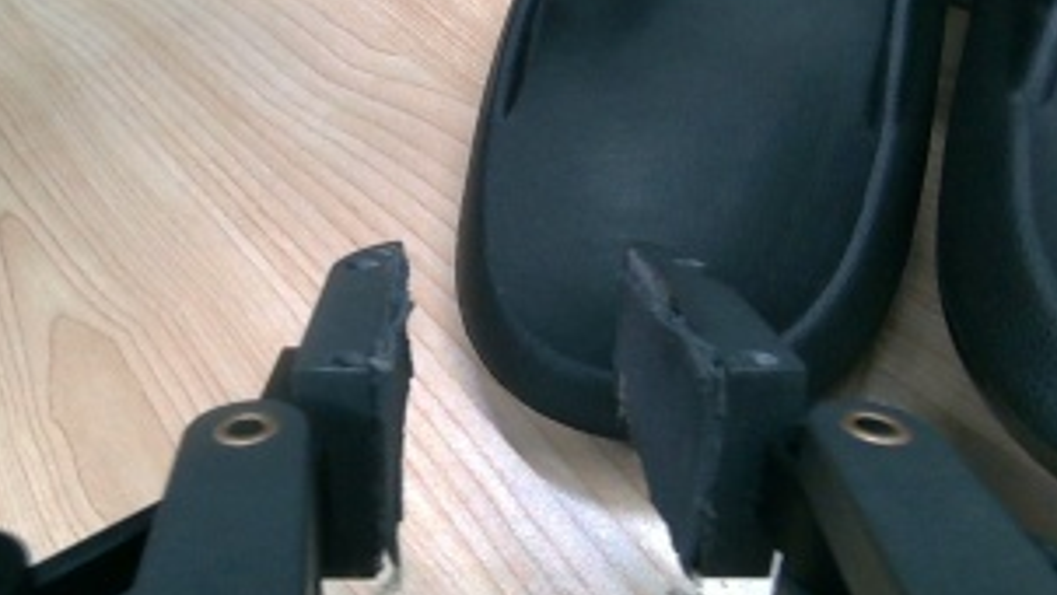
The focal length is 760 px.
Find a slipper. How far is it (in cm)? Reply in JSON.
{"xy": [708, 106], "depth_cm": 16.5}
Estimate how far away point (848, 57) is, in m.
0.160
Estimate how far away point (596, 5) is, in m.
0.187
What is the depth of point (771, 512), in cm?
7.4
